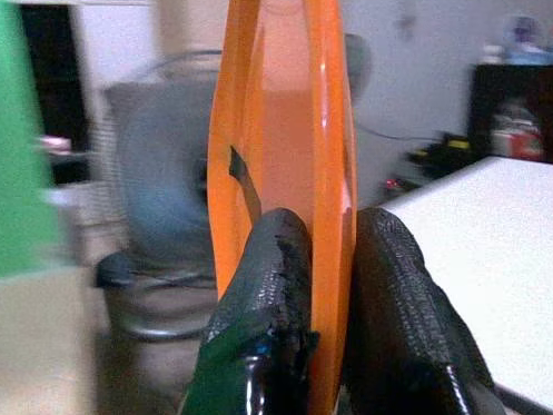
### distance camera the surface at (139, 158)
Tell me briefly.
Roughly 837 millimeters.

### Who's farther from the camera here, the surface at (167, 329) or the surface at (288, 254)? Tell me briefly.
the surface at (167, 329)

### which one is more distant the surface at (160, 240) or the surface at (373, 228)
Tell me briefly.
The surface at (160, 240) is deeper.

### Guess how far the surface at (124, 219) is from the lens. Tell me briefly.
Depth: 871 millimeters.

